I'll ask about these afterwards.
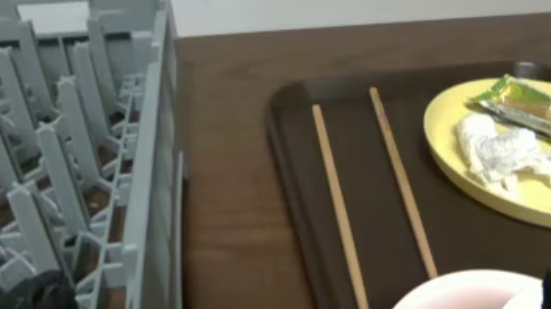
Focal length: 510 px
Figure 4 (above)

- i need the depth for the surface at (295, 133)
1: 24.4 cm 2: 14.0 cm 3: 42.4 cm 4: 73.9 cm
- 3: 42.4 cm
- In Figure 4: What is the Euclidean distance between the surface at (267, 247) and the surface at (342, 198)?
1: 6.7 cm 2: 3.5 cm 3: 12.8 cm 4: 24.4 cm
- 1: 6.7 cm
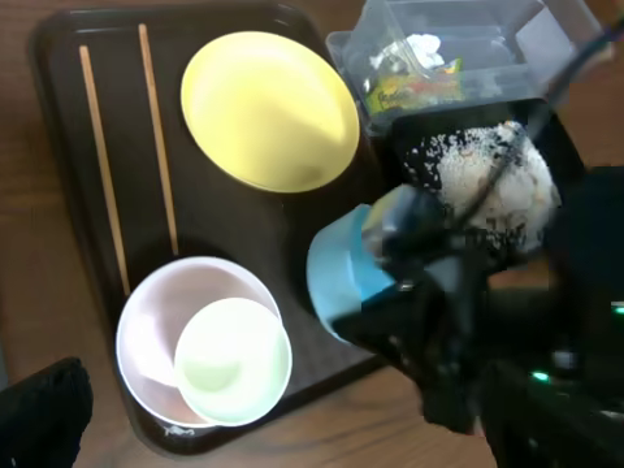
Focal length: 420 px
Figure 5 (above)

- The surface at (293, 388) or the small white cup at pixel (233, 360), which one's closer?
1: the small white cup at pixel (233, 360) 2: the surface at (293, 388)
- 1: the small white cup at pixel (233, 360)
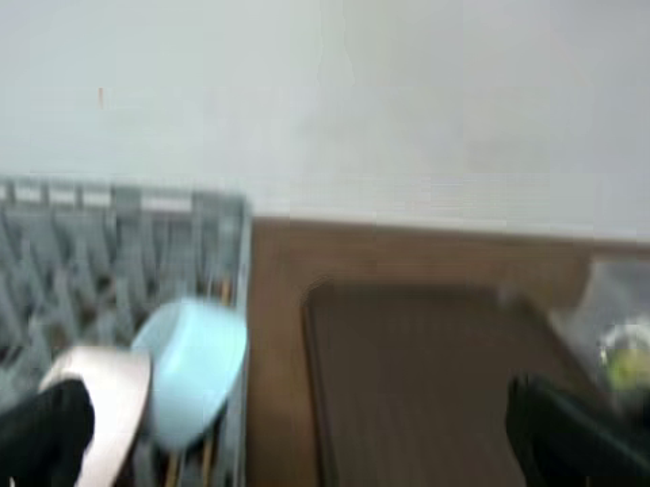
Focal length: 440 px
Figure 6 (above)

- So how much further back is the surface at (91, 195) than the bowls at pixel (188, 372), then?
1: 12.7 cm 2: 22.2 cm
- 2: 22.2 cm
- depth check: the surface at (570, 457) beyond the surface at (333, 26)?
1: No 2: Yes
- 1: No
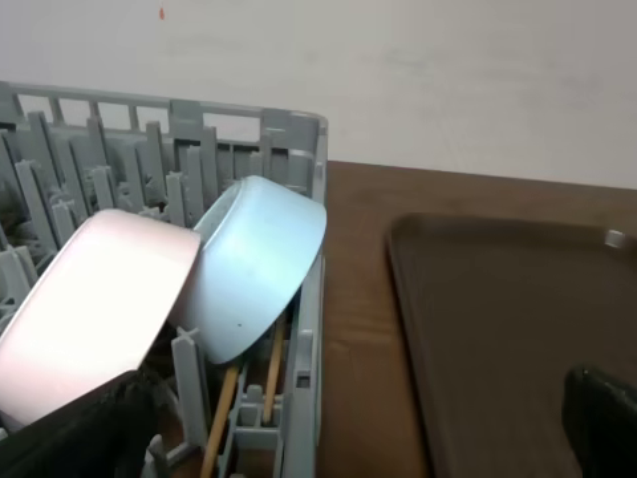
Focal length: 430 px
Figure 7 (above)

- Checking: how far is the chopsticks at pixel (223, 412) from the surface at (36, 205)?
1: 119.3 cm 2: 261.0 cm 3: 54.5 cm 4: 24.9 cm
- 4: 24.9 cm
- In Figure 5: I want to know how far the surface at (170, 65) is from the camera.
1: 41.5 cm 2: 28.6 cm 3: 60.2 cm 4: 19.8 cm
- 1: 41.5 cm
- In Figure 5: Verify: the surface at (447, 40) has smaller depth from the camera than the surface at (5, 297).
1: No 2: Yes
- 1: No
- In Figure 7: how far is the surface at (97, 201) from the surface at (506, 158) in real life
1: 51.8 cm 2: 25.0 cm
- 1: 51.8 cm
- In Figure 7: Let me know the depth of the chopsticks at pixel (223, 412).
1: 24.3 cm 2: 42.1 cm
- 1: 24.3 cm
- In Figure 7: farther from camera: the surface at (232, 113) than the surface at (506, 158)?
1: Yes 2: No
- 2: No
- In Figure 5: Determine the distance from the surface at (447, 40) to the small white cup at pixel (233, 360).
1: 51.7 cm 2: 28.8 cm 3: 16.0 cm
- 1: 51.7 cm
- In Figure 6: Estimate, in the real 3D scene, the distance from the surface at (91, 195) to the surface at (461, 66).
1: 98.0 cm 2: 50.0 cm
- 2: 50.0 cm
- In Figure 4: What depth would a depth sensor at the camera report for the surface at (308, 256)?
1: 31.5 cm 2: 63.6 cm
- 1: 31.5 cm
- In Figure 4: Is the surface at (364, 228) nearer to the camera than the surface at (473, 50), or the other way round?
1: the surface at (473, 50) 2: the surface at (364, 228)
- 2: the surface at (364, 228)
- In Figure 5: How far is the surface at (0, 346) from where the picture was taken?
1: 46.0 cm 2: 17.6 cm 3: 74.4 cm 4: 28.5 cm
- 4: 28.5 cm
